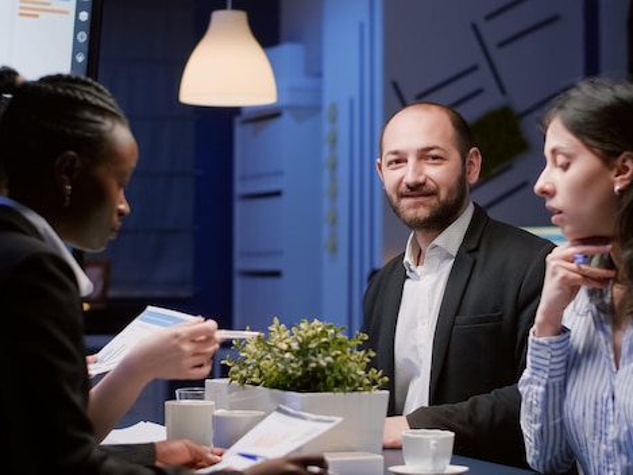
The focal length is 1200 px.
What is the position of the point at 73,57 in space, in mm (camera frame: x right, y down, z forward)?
(-558, -414, 2752)

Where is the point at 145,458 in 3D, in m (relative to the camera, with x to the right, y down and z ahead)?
(-0.28, 0.36, 1.98)

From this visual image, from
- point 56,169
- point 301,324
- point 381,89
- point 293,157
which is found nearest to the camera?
point 56,169

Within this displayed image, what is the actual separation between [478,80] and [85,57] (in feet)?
12.6

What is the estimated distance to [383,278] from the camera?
326 centimetres

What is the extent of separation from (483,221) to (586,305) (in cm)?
92

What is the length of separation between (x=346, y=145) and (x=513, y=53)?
1.03 meters

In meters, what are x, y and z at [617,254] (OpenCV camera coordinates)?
(0.54, 0.03, 2.16)

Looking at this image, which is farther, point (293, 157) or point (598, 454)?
point (293, 157)

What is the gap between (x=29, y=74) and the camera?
2.74 m

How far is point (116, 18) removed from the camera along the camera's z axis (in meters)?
7.38

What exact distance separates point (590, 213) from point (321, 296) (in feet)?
16.6

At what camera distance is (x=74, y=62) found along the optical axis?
2.75 meters

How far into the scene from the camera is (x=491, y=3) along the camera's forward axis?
20.9 ft

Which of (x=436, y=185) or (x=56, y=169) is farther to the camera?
(x=436, y=185)

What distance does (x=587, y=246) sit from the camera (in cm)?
214

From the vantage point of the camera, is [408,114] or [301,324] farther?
[408,114]

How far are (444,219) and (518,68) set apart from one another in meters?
3.52

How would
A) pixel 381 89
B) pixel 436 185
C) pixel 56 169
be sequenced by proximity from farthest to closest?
1. pixel 381 89
2. pixel 436 185
3. pixel 56 169

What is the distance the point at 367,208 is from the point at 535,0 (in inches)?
57.9

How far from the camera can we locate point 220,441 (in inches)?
82.1

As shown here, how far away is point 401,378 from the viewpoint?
304 centimetres

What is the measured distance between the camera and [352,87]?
21.2 ft
